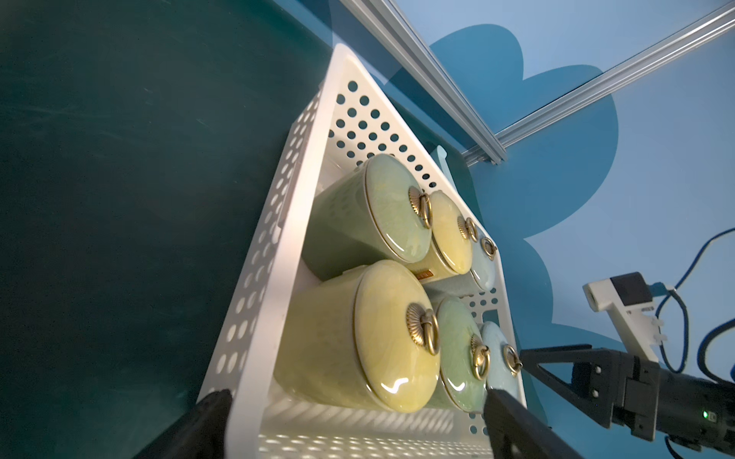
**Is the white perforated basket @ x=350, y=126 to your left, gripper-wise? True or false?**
True

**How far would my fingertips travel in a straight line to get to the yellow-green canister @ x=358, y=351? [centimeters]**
3.3 cm

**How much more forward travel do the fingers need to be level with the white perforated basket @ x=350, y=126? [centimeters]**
20.3 cm

